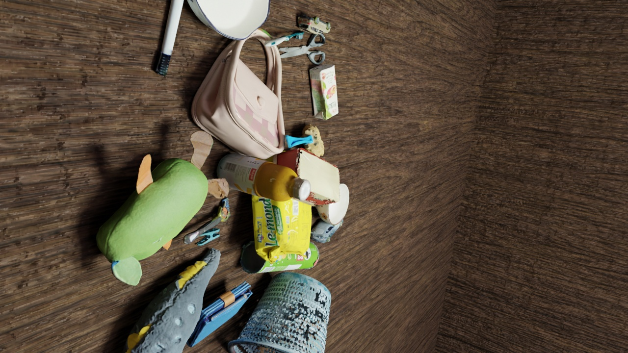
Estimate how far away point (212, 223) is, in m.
0.829
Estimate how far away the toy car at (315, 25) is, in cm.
99.6
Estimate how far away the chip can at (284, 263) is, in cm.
105.0
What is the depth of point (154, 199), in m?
0.660
